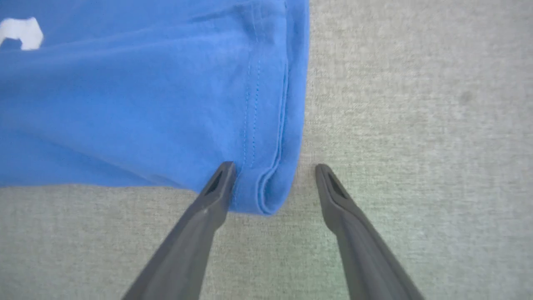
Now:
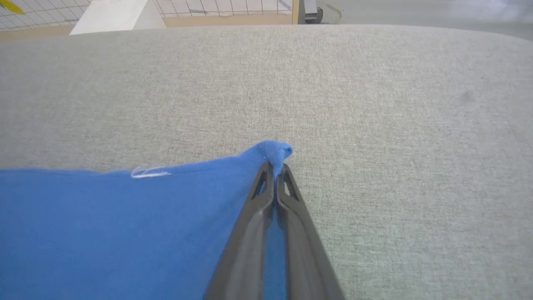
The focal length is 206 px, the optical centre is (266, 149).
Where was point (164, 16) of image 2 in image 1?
out of view
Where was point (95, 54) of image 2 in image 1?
out of view
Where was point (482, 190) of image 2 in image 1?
out of view
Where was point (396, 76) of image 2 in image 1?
out of view
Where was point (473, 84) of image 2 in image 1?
out of view
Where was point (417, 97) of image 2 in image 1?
out of view
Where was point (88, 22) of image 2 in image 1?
out of view
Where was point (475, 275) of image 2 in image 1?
out of view
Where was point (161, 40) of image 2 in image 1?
out of view
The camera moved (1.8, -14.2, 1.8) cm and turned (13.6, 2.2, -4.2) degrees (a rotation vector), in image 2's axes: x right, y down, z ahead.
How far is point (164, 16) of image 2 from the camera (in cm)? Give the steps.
Same point in image 1: out of view, so can't triangulate
Estimated depth ≈ 70.0 cm
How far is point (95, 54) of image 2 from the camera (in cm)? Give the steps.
Same point in image 1: out of view, so can't triangulate
Estimated depth ≈ 21.6 cm
